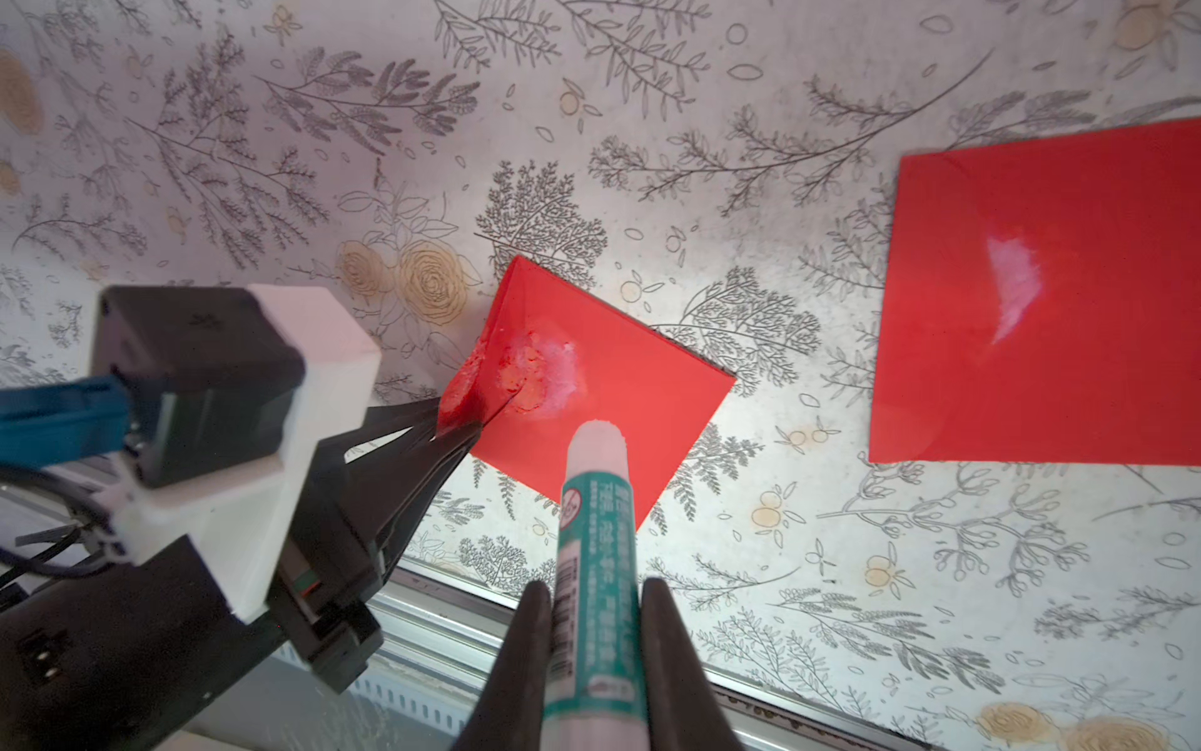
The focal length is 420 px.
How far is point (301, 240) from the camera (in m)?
0.194
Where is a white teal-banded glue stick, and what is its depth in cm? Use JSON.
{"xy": [594, 715], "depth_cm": 6.2}
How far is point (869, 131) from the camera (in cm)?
13.7
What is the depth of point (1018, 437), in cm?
15.9
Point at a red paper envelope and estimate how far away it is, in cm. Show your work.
Location: (1040, 361)
Edge pixels: (1035, 141), (1035, 462)
Size in pixels = 462 - 141 = 321 px
True size: about 10.8 cm
Depth = focal length * true size / size in pixels = 420 * 10.8 / 321 = 14.1 cm
